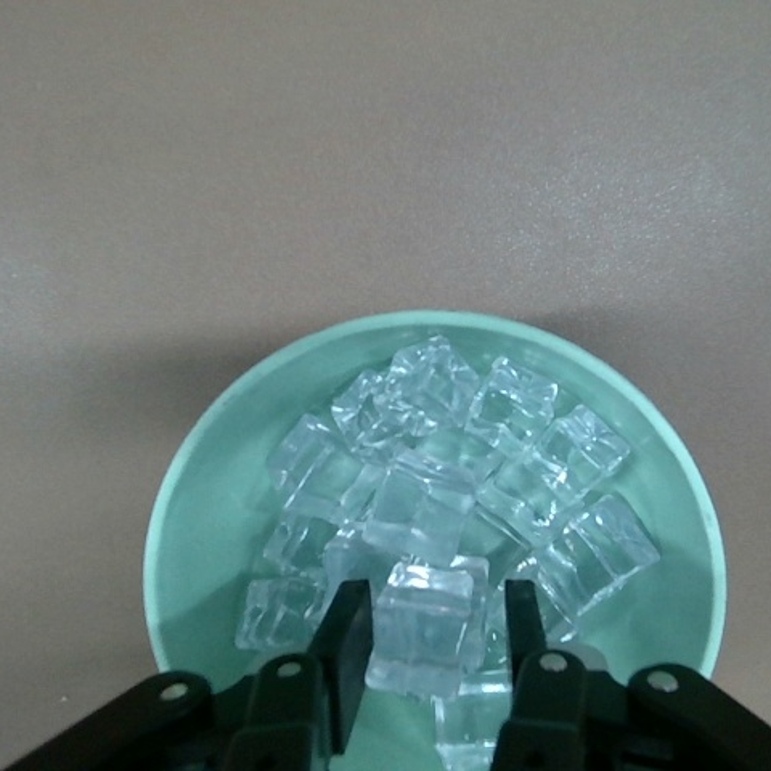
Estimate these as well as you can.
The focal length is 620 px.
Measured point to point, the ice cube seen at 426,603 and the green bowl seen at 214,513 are six centimetres apart.
